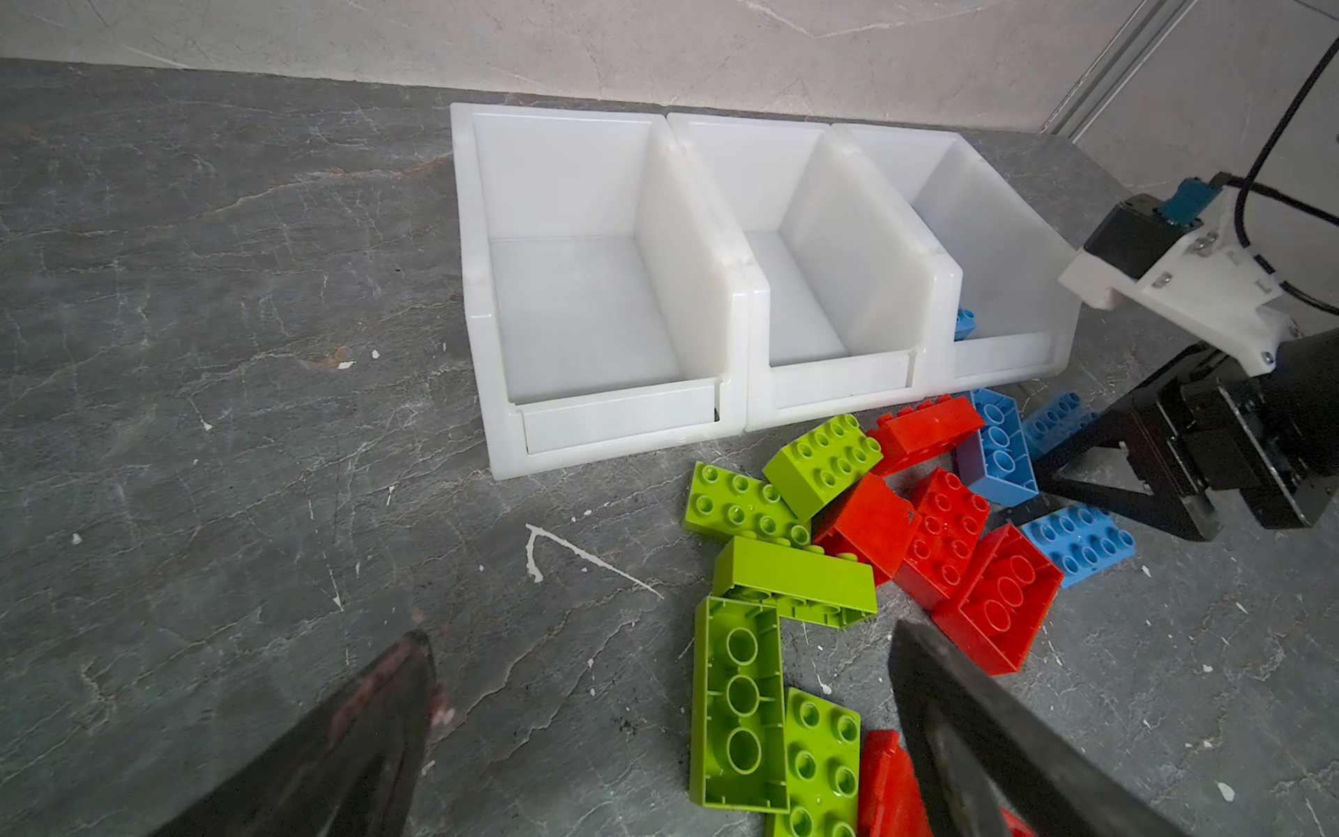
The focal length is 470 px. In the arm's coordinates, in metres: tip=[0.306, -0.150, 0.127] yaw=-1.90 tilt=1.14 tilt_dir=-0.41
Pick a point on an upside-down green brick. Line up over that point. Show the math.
Upside-down green brick: at (740, 703)
Going straight down, the gripper lands at: (613, 729)
Offset right in the image ≈ 0.047 m
Offset up in the image ≈ 0.007 m
Image right, in the arm's axes = (cos(yaw), sin(yaw)) = (cos(-1.90), sin(-1.90)) = (-0.323, -0.946)
Image up, in the arm's axes = (-sin(yaw), cos(yaw)) = (0.946, -0.323)
Move = offset right × image right + offset up × image up = 0.047 × (-0.323, -0.946) + 0.007 × (0.946, -0.323) = (-0.009, -0.047) m
Target = tip + move = (0.306, -0.150) + (-0.009, -0.047) = (0.297, -0.197) m
Distance to move = √((-0.009)² + (-0.047)²) = 0.048 m
Lined up before moving (within 0.02 m)? 0.048 ≥ 0.02, so no
